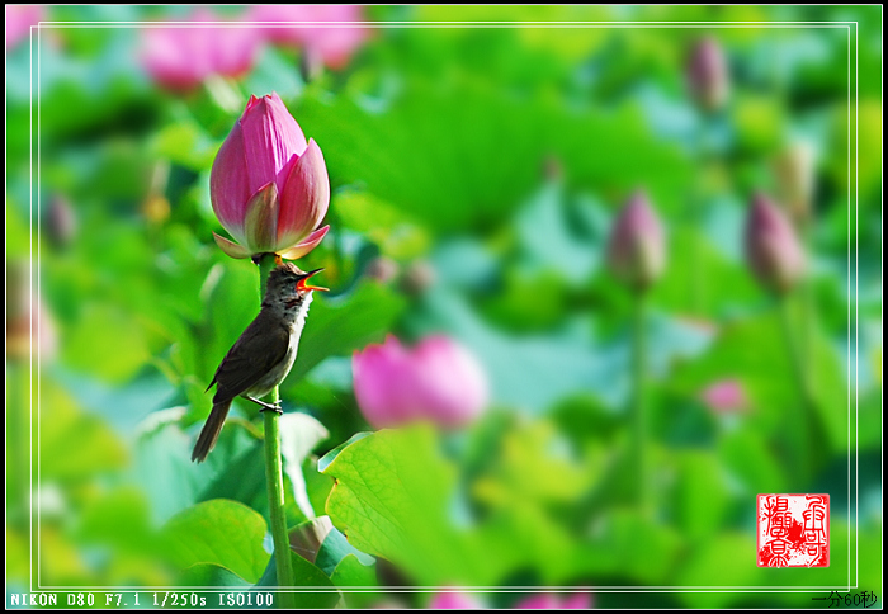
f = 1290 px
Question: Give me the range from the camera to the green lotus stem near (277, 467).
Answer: 1.006 m

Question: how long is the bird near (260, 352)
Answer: 0.175 m

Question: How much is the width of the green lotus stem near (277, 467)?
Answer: 0.012 m

